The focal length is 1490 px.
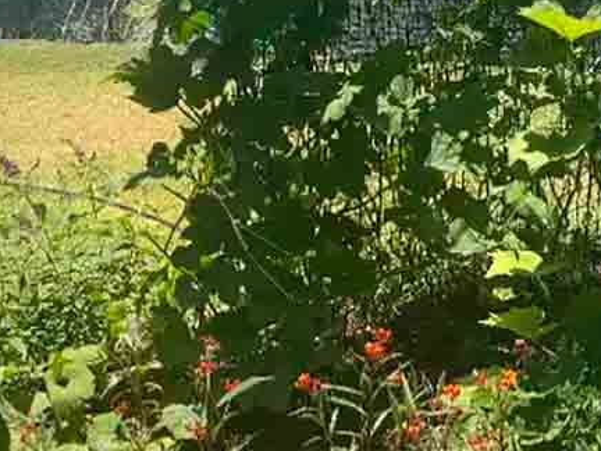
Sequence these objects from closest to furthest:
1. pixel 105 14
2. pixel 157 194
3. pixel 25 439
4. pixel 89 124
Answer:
pixel 25 439 → pixel 157 194 → pixel 89 124 → pixel 105 14

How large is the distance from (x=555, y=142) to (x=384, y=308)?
39.8 inches

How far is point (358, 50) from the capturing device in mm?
4855

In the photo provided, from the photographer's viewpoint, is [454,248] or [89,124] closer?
[454,248]

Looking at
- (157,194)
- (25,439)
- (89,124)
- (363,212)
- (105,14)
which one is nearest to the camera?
(25,439)

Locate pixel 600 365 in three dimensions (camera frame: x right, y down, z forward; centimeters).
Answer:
(81, 38, 401)

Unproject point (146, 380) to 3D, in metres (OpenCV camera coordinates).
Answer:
(-0.47, 0.48, 4.55)

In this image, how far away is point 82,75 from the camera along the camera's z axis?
1770cm

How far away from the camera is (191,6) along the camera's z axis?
4.34m

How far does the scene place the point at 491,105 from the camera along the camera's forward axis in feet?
14.6

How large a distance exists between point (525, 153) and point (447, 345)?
3.21 feet

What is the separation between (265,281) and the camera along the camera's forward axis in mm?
4373

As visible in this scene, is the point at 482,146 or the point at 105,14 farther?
the point at 105,14

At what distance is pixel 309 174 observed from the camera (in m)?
4.52

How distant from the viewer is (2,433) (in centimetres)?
396

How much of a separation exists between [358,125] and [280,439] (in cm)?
99

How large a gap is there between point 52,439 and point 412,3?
76.1 inches

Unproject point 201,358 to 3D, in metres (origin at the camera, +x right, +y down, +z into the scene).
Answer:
(-0.29, 0.38, 4.28)

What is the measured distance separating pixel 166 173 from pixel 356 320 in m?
0.90

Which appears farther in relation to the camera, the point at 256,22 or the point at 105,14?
the point at 105,14

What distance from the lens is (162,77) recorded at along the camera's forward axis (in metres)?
4.36

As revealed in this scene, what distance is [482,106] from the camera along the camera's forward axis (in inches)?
174

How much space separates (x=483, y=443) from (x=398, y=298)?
5.54 ft
